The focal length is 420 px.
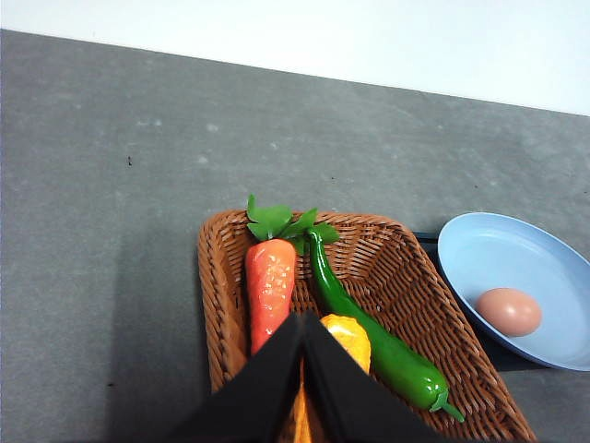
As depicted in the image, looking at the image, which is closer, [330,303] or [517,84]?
[330,303]

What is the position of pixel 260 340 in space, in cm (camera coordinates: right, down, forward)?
(-3.3, 8.4, 29.4)

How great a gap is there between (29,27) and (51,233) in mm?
417

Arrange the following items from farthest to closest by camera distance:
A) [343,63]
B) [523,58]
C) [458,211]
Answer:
[523,58] → [343,63] → [458,211]

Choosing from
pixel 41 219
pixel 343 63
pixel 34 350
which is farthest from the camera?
pixel 343 63

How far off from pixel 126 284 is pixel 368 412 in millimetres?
319

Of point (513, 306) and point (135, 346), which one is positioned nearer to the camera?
point (135, 346)

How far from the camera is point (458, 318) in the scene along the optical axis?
0.330 m

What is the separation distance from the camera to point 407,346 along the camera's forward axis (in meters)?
0.351

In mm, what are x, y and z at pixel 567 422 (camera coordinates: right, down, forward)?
(227, 175, 365)

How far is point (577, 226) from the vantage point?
620mm

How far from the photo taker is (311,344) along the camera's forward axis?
10.2 centimetres

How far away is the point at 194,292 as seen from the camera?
1.184ft

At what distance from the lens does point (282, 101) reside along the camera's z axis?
0.659 m

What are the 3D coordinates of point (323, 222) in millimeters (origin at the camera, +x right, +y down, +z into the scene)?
(14, 2, 372)

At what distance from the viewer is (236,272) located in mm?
358

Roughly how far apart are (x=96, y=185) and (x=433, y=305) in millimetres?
341

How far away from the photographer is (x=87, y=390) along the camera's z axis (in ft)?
0.928

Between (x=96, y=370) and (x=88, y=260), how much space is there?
0.333 ft

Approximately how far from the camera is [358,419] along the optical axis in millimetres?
72

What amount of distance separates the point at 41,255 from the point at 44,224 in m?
0.036

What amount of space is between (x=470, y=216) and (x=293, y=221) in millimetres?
256
